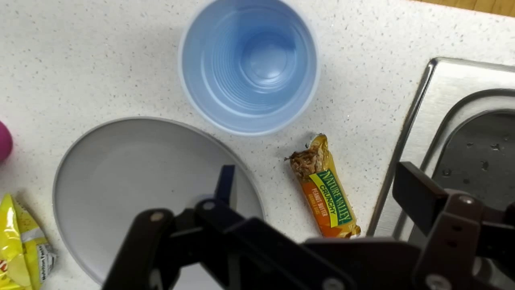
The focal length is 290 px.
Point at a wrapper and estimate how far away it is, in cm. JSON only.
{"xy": [312, 163], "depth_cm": 30.0}
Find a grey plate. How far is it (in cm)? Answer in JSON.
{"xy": [142, 164], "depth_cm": 34.6}
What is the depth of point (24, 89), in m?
0.338
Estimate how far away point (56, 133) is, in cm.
35.1
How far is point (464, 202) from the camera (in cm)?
11.0
